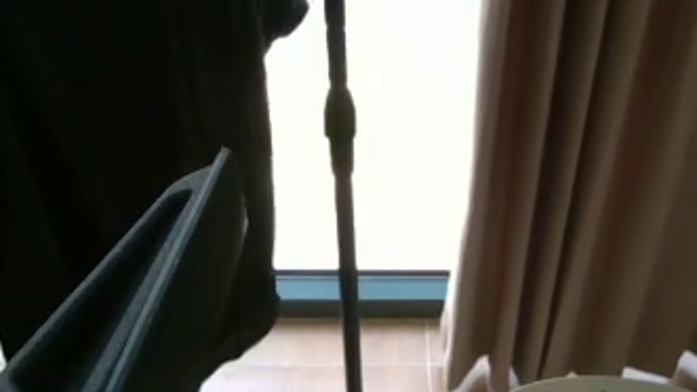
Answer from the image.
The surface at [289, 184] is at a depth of 150cm.
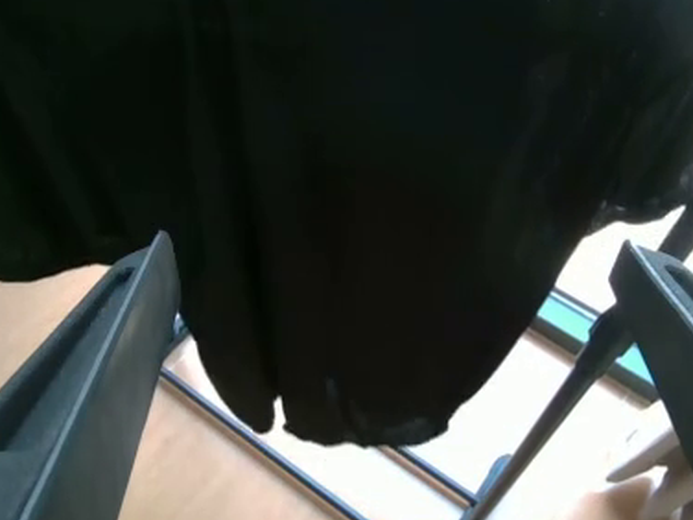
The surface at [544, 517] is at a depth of 112cm.
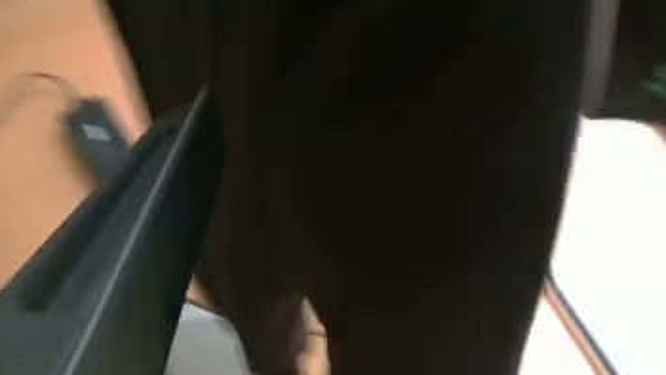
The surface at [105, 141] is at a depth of 135cm.
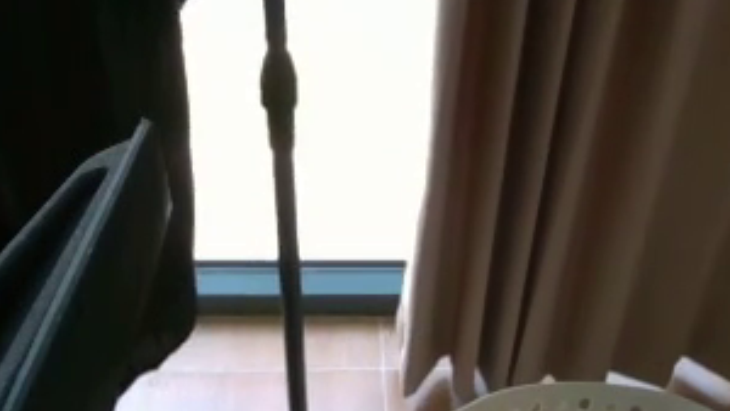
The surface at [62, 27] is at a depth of 72cm.
